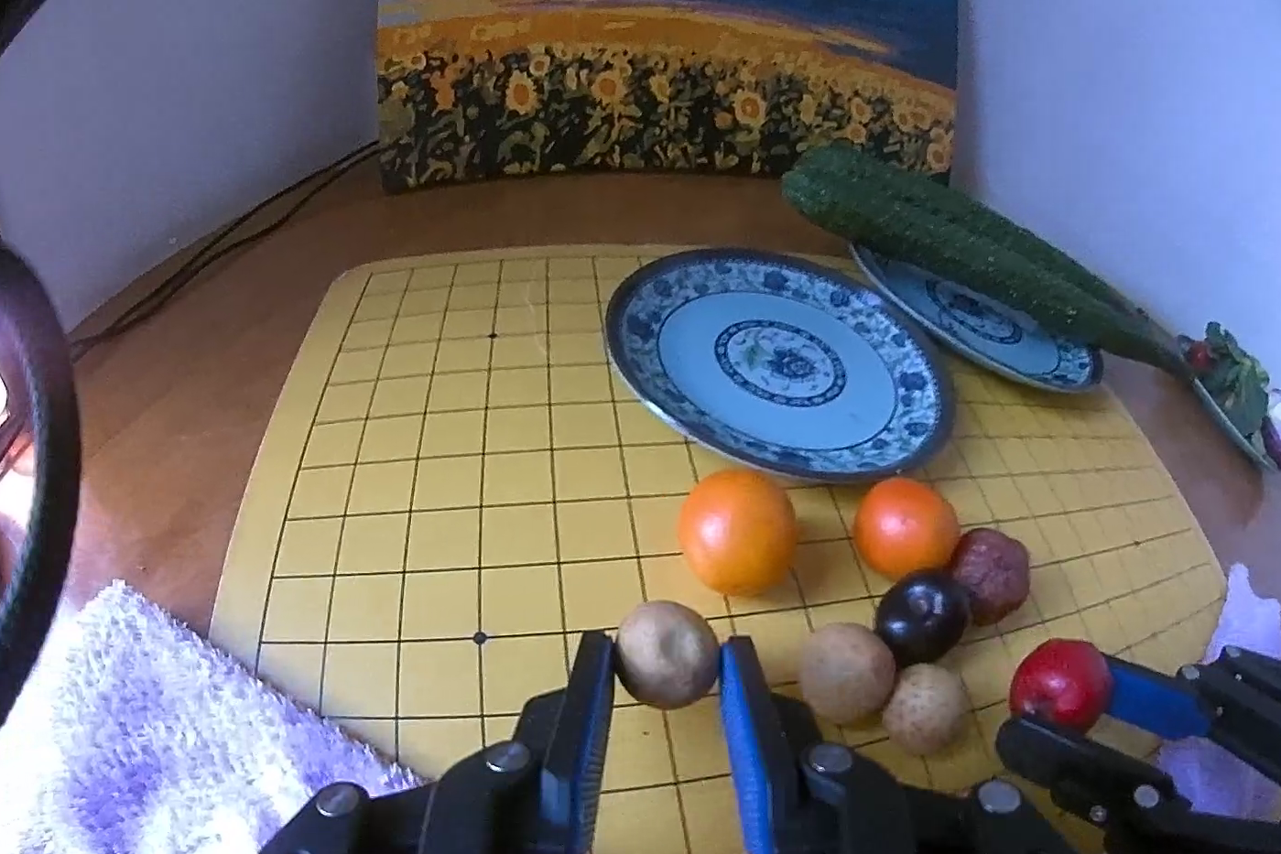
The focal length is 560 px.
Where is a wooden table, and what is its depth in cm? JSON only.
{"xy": [189, 358], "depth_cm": 20.3}
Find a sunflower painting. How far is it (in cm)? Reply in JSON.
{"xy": [665, 37], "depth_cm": 29.8}
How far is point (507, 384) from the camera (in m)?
0.201
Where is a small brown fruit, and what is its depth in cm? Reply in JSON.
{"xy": [667, 653], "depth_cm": 10.8}
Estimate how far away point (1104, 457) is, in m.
0.226
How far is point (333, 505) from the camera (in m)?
0.161
